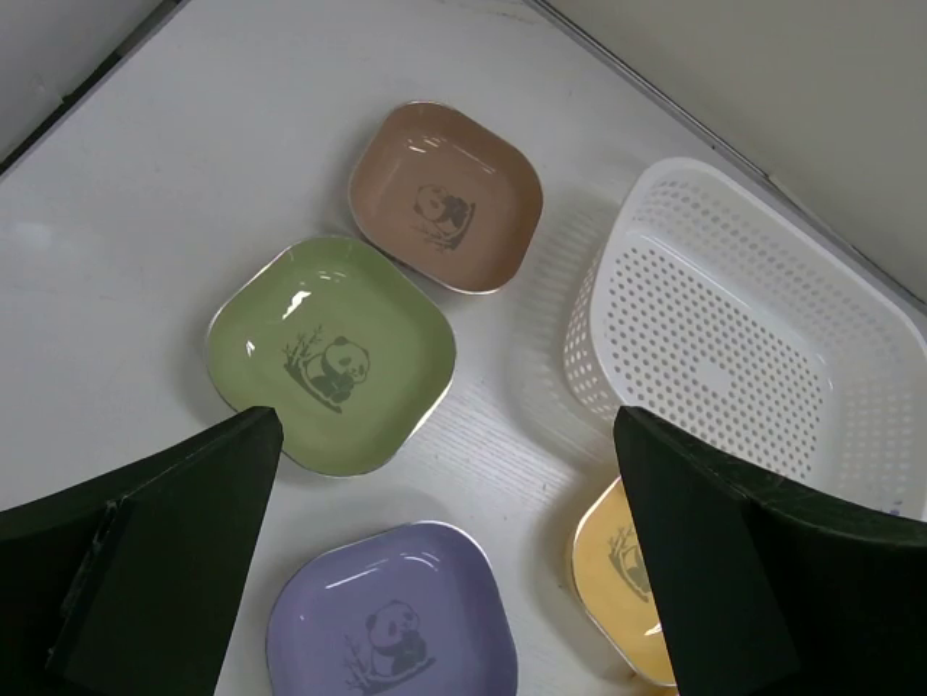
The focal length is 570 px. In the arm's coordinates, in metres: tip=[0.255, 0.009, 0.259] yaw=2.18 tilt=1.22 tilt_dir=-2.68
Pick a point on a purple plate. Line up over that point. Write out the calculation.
Purple plate: pixel (397, 612)
Going straight down, the gripper lands at: (319, 489)
Offset right in the picture ≈ 0.055 m
Offset up in the picture ≈ -0.078 m
Picture right, in the arm's axes = (cos(yaw), sin(yaw)) = (cos(2.18), sin(2.18)) = (-0.572, 0.820)
Picture up, in the arm's axes = (-sin(yaw), cos(yaw)) = (-0.820, -0.572)
Move = offset right * picture right + offset up * picture up = 0.055 * (-0.572, 0.820) + (-0.078) * (-0.820, -0.572) = (0.033, 0.090) m
New position = tip + move = (0.255, 0.009) + (0.033, 0.090) = (0.288, 0.099) m
Length of the move = sqrt(0.033^2 + 0.090^2) = 0.096 m
Already lined up (within 0.02 m)? 0.096 >= 0.02, so no
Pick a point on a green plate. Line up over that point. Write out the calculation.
Green plate: pixel (329, 340)
Going straight down, the gripper lands at: (319, 489)
Offset right in the picture ≈ 0.000 m
Offset up in the picture ≈ 0.103 m
Picture right, in the arm's axes = (cos(yaw), sin(yaw)) = (cos(2.18), sin(2.18)) = (-0.572, 0.820)
Picture up, in the arm's axes = (-sin(yaw), cos(yaw)) = (-0.820, -0.572)
Move = offset right * picture right + offset up * picture up = 0.000 * (-0.572, 0.820) + 0.103 * (-0.820, -0.572) = (-0.084, -0.059) m
New position = tip + move = (0.255, 0.009) + (-0.084, -0.059) = (0.171, -0.050) m
Length of the move = sqrt((-0.084)^2 + (-0.059)^2) = 0.103 m
Already lined up (within 0.02 m)? 0.103 >= 0.02, so no
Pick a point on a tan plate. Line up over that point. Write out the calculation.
Tan plate: pixel (445, 196)
Going straight down, the gripper lands at: (319, 489)
Offset right in the picture ≈ 0.083 m
Offset up in the picture ≈ 0.235 m
Picture right, in the arm's axes = (cos(yaw), sin(yaw)) = (cos(2.18), sin(2.18)) = (-0.572, 0.820)
Picture up, in the arm's axes = (-sin(yaw), cos(yaw)) = (-0.820, -0.572)
Move = offset right * picture right + offset up * picture up = 0.083 * (-0.572, 0.820) + 0.235 * (-0.820, -0.572) = (-0.240, -0.066) m
New position = tip + move = (0.255, 0.009) + (-0.240, -0.066) = (0.015, -0.057) m
Length of the move = sqrt((-0.240)^2 + (-0.066)^2) = 0.249 m
Already lined up (within 0.02 m)? 0.249 >= 0.02, so no
